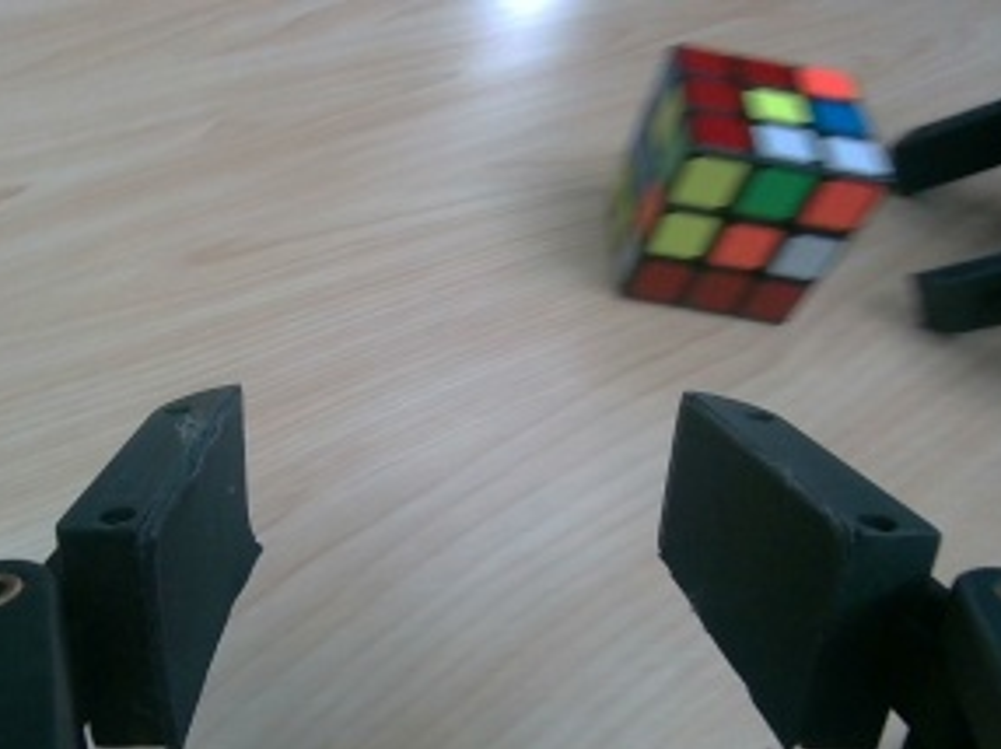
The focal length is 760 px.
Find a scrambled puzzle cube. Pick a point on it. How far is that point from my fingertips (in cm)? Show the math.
Where the fingertips would meet: at (453, 471), depth ~ 11.4 cm
Scrambled puzzle cube: at (757, 169), depth ~ 20.2 cm
Forward = object depth - fingertip depth = 20.2 - 11.4 = 8.8 cm
Right of the fingertips ~ 8.9 cm
Down from the fingertips ~ -7.5 cm
Total distance = sqrt(forward**2 + right**2 + down**2) = sqrt(8.8**2 + 8.9**2 + (-7.5)**2) = 14.6 cm
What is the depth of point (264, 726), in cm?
15.9
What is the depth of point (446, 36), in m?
0.330
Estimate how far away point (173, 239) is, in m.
0.240
